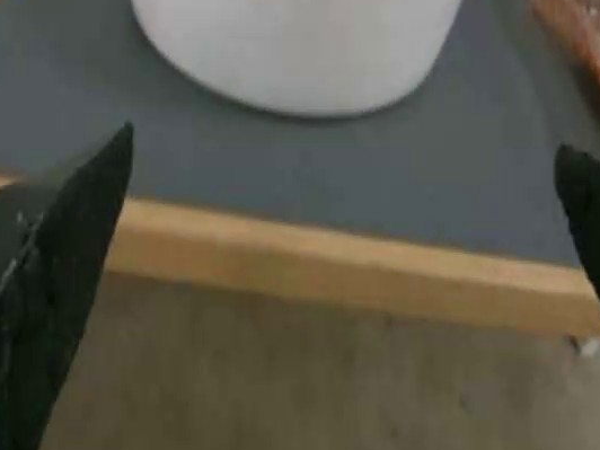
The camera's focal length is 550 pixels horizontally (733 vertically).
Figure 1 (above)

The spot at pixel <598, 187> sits 0.107 m from the camera.
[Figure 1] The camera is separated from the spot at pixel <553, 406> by 1.171 m.
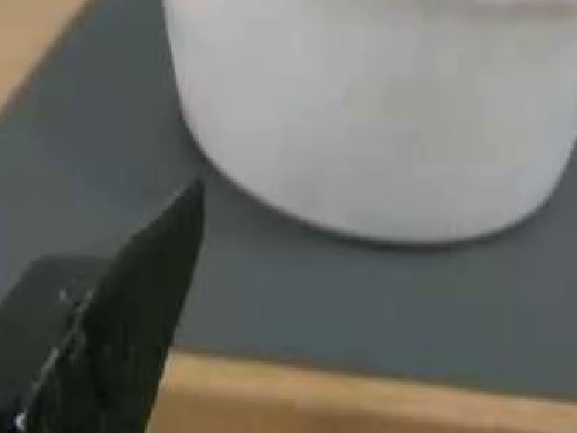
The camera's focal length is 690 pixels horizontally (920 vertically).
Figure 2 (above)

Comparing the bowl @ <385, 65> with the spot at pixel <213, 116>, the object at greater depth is the spot at pixel <213, 116>.
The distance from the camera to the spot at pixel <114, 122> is 0.327 m.
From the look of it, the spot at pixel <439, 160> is 0.256 m from the camera.
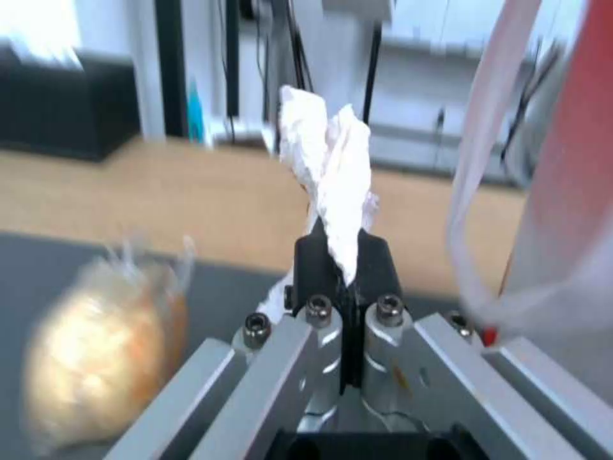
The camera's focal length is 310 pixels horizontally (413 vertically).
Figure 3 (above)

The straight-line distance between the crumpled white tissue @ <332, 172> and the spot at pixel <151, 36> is 0.817 m.
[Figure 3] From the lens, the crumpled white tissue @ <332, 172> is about 0.121 m away.
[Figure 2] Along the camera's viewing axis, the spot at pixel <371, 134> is 0.252 m out.
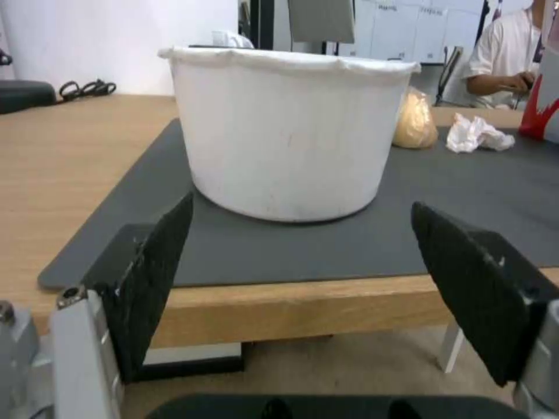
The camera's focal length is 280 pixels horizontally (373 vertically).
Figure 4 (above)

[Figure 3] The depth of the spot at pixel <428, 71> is 2.545 m.
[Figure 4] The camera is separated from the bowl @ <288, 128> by 0.194 m.
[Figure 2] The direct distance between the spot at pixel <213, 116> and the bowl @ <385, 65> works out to 0.083 m.
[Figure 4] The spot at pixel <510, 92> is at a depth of 1.668 m.
